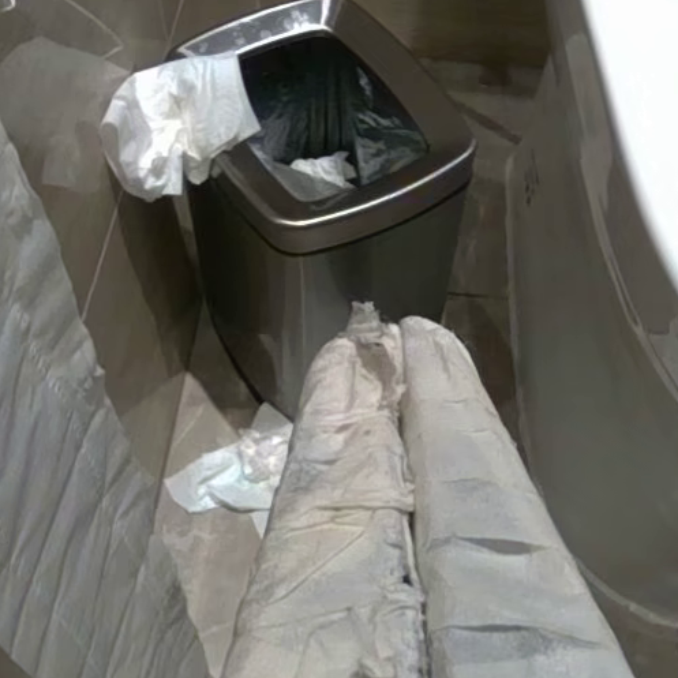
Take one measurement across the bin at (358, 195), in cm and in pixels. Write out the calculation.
Actual span ≈ 22.2 cm
Endpoints: (194, 228), (471, 173)
Span in pixels = √((471 − 194)² + (228 − 173)²) = 282 px
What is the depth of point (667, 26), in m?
0.515
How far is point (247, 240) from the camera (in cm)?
66.1
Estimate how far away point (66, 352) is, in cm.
29.6
